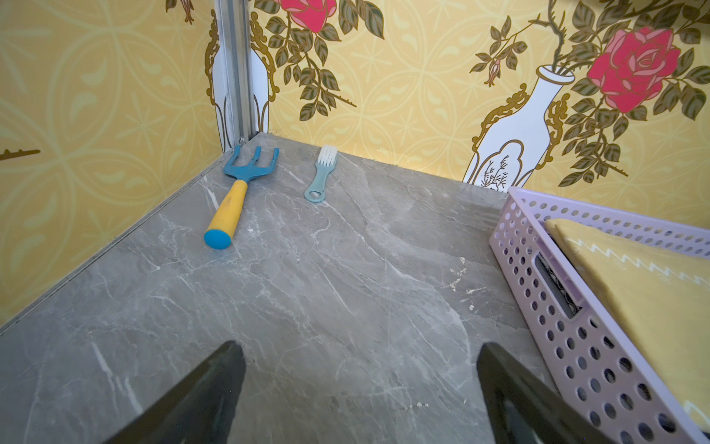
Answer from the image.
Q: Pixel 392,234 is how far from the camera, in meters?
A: ~0.334 meters.
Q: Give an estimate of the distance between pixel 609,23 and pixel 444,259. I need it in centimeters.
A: ~42.9 centimeters.
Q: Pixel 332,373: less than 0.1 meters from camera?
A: Nope.
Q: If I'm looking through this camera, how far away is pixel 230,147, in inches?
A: ~20.1 inches.
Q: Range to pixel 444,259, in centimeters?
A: ~31.6 centimeters.
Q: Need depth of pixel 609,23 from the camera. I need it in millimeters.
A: ~376 millimeters.
